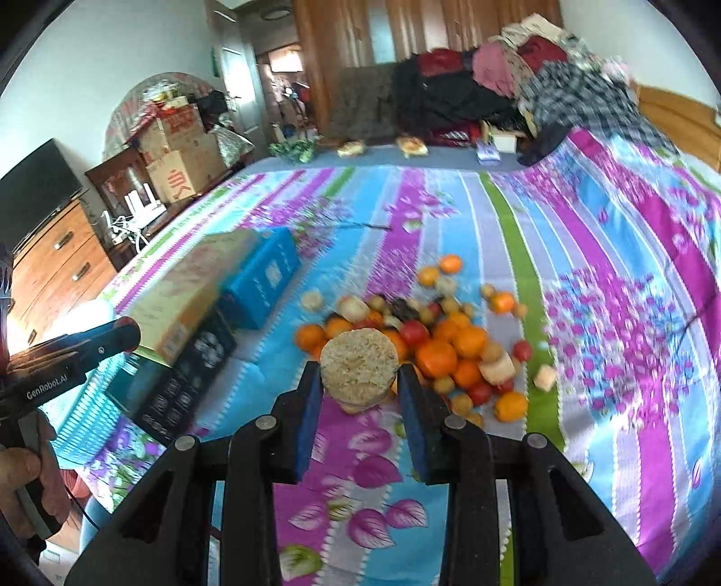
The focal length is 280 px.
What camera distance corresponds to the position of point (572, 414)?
234mm

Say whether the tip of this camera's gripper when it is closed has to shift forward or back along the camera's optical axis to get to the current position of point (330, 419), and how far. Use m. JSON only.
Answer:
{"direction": "forward", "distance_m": 0.160}

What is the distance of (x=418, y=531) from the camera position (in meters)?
0.18

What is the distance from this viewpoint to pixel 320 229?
60.0cm

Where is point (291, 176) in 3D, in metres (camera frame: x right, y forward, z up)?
(-0.253, 0.928, 0.457)

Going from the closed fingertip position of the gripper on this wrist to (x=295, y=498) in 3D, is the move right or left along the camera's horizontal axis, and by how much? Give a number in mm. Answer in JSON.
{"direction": "left", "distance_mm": 66}

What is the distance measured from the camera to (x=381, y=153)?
1.02 metres

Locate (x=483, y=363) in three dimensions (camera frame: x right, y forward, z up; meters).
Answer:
(0.136, 0.279, -0.070)

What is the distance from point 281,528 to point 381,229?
54.3 centimetres

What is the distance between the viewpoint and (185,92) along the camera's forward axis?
1.22 m

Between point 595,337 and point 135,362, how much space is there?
64.0cm

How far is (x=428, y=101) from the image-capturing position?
115.2 centimetres

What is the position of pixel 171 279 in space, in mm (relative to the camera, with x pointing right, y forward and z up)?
(-273, 333, 30)

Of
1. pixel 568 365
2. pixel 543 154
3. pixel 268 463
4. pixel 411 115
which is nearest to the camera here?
pixel 268 463

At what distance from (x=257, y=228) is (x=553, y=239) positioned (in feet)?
2.28

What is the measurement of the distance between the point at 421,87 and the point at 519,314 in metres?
1.37

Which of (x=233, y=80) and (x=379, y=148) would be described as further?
(x=233, y=80)

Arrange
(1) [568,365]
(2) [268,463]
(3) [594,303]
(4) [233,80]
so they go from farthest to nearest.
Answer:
(4) [233,80] → (3) [594,303] → (1) [568,365] → (2) [268,463]

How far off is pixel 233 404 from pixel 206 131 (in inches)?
79.17

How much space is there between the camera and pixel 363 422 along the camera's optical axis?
0.28m

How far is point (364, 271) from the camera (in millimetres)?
475

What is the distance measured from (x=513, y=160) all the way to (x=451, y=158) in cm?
27.2

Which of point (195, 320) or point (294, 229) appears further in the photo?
point (294, 229)

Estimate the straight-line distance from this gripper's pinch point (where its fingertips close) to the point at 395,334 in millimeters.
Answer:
180

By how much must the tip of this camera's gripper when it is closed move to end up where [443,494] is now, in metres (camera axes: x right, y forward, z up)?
(0.079, 0.080, -0.150)

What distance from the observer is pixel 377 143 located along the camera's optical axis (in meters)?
1.60

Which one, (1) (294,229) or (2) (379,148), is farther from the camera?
(2) (379,148)
